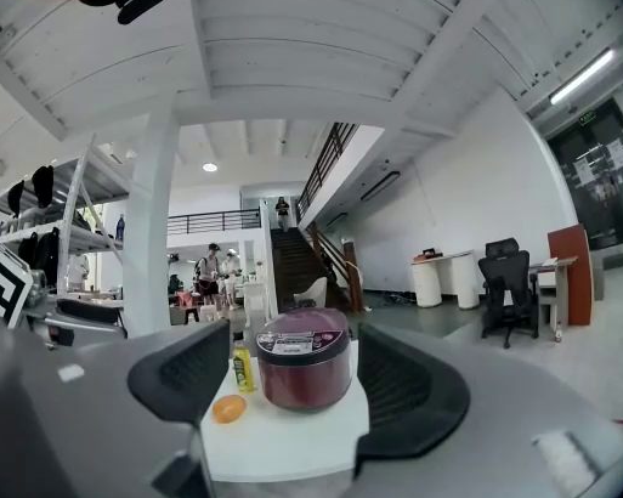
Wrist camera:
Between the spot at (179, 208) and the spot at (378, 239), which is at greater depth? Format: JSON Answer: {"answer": "spot at (179, 208)"}
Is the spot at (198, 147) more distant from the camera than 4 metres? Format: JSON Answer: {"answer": true}
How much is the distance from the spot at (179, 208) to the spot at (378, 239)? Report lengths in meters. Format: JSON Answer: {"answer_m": 6.94}
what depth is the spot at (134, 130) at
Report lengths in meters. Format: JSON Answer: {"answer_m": 1.05}
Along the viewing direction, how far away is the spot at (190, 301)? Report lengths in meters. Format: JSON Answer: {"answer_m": 5.22}
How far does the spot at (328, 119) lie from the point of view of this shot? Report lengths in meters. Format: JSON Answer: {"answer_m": 1.63}
